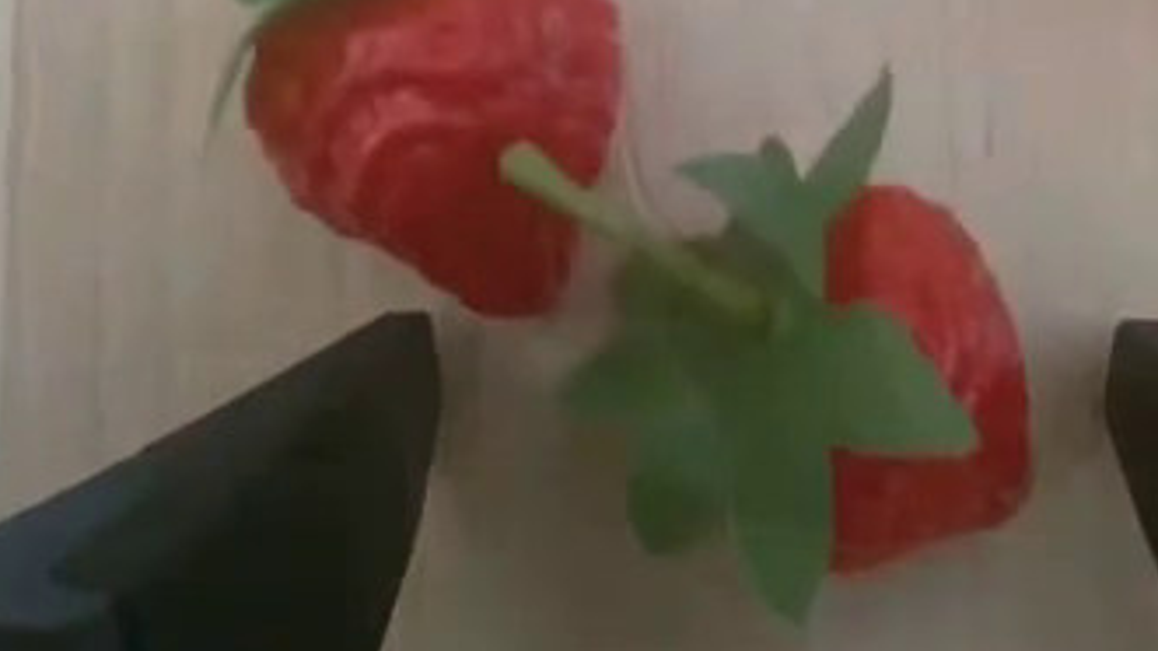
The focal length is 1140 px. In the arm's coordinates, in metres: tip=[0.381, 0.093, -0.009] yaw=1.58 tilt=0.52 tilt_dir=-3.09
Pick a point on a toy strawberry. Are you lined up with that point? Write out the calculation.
Toy strawberry: at (802, 372)
Going straight down, the gripper lands at: (787, 390)
Error right in the image ≈ 0.000 m
Error up in the image ≈ 0.001 m
Image right, in the arm's axes = (cos(yaw), sin(yaw)) = (cos(1.58), sin(1.58)) = (-0.009, 1.000)
Image up, in the arm's axes = (-sin(yaw), cos(yaw)) = (-1.000, -0.009)
Move = error right × image right + error up × image up = 0.000 × (-0.009, 1.000) + 0.001 × (-1.000, -0.009) = (-0.001, 0.000) m
Target = tip + move = (0.381, 0.093) + (-0.001, 0.000) = (0.380, 0.093) m
Length of the move = √((-0.001)² + 0.000²) = 0.001 m
Lined up (within 0.02 m)? 0.001 < 0.02, so yes
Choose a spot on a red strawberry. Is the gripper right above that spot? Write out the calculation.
Red strawberry: at (904, 250)
Going straight down, the gripper lands at: (787, 390)
Error right in the image ≈ 0.008 m
Error up in the image ≈ 0.011 m
Image right, in the arm's axes = (cos(yaw), sin(yaw)) = (cos(1.58), sin(1.58)) = (-0.009, 1.000)
Image up, in the arm's axes = (-sin(yaw), cos(yaw)) = (-1.000, -0.009)
Move = error right × image right + error up × image up = 0.008 × (-0.009, 1.000) + 0.011 × (-1.000, -0.009) = (-0.011, 0.008) m
Target = tip + move = (0.381, 0.093) + (-0.011, 0.008) = (0.370, 0.101) m
Length of the move = √((-0.011)² + 0.008²) = 0.014 m
Lined up (within 0.02 m)? 0.014 < 0.02, so yes
